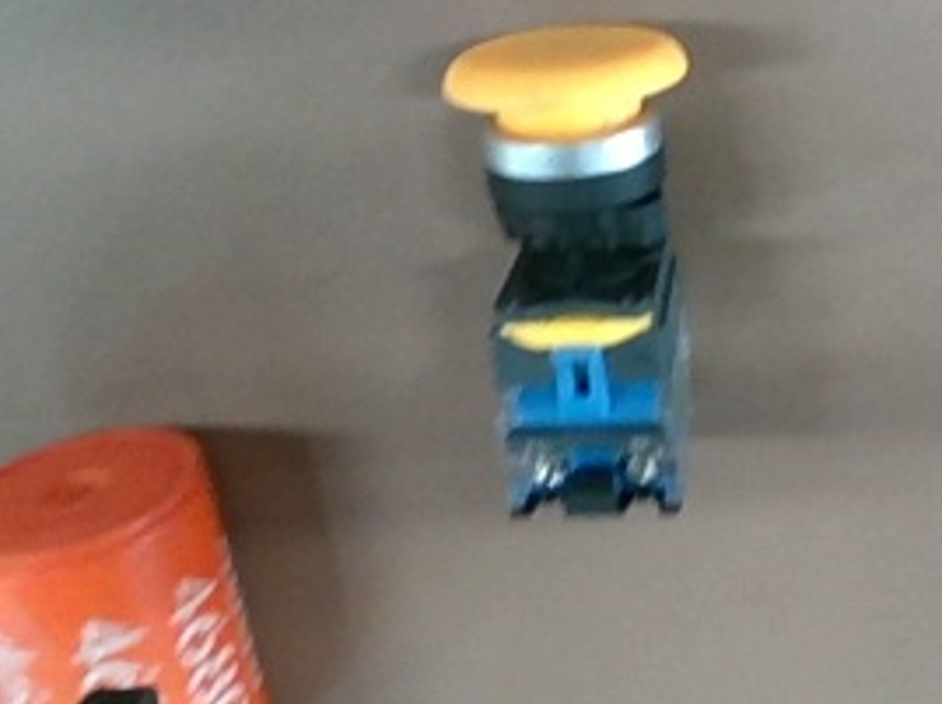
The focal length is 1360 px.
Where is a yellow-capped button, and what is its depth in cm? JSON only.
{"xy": [572, 260], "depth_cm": 22.1}
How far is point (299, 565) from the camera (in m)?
0.28
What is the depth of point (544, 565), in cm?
27.1
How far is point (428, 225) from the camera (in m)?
0.25
